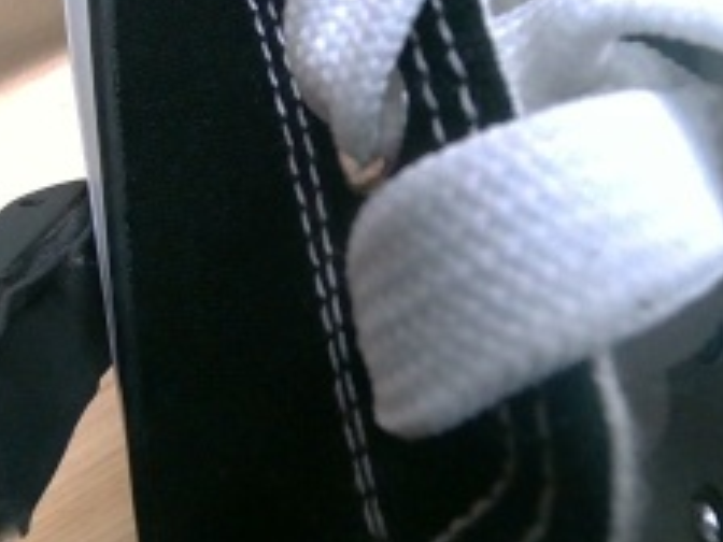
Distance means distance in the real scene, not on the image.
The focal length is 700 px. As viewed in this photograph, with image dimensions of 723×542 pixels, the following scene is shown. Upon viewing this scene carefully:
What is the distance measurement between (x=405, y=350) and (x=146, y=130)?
42mm

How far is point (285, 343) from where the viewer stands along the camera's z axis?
0.272 ft

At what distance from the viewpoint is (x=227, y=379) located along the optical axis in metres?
0.085

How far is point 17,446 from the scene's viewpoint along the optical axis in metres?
0.078

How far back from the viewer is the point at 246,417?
8.6 cm

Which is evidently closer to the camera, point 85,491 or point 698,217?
point 698,217

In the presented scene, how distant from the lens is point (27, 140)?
0.191m

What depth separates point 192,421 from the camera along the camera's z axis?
0.285 feet

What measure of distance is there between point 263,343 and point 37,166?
13.9 cm

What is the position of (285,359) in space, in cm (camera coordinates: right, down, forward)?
(-0.9, 1.0, 8.3)

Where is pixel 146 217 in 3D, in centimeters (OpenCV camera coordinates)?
(-2.5, -0.6, 8.2)

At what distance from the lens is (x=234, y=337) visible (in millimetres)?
84

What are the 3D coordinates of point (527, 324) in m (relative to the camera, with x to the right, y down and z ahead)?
(0.013, 0.004, 0.054)

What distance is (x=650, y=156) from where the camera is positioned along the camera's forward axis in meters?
0.054

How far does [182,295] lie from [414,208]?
38mm

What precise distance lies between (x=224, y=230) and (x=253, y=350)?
0.58 inches

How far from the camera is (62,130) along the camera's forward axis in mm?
195

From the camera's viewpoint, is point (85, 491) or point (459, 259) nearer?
point (459, 259)

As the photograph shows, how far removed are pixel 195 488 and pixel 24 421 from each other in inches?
0.89

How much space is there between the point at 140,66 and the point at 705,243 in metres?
0.060
